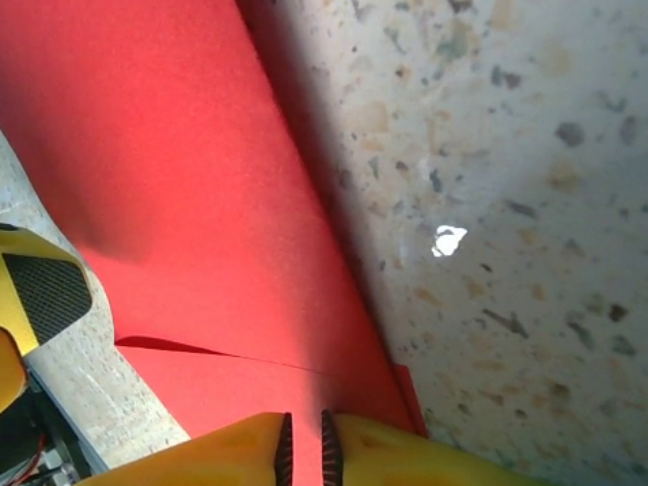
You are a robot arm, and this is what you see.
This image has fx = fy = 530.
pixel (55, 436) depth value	45 cm
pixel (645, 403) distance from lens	5 cm
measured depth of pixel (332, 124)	7 cm
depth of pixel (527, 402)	6 cm
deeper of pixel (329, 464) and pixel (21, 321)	pixel (21, 321)
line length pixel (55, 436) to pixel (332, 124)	48 cm
